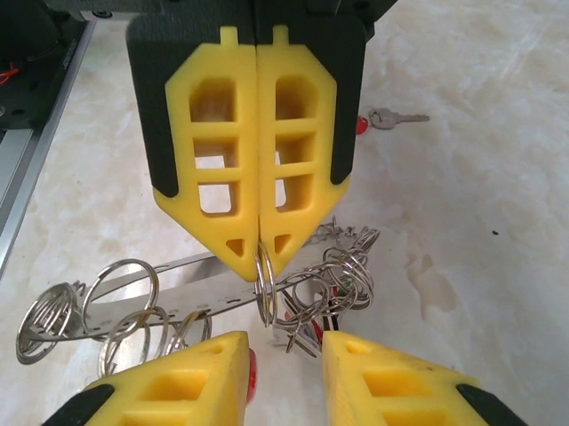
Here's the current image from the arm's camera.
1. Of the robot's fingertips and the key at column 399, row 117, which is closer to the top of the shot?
The key at column 399, row 117 is nearer the top of the shot than the robot's fingertips.
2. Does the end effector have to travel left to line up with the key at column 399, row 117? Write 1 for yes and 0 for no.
0
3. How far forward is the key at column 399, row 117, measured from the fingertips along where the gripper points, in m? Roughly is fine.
Estimated 0.25 m.
